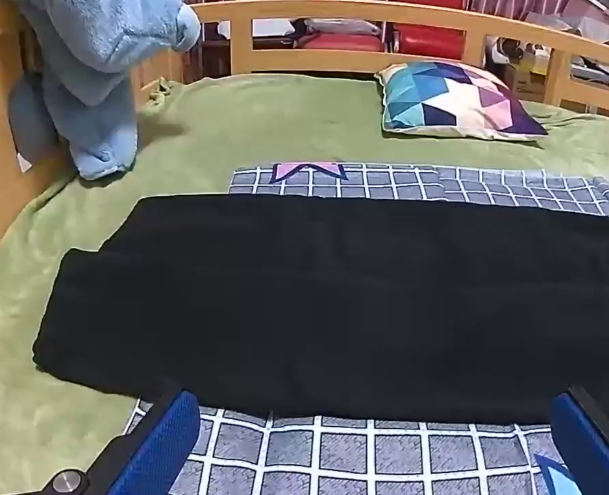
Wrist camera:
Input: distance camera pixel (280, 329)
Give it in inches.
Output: 15.3
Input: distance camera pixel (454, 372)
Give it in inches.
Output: 13.3
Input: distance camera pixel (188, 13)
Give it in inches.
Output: 27.1
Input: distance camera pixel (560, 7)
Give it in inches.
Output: 76.6
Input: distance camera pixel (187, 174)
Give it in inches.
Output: 27.4
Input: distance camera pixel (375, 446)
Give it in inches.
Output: 11.8
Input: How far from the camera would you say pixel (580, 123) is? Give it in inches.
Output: 38.0
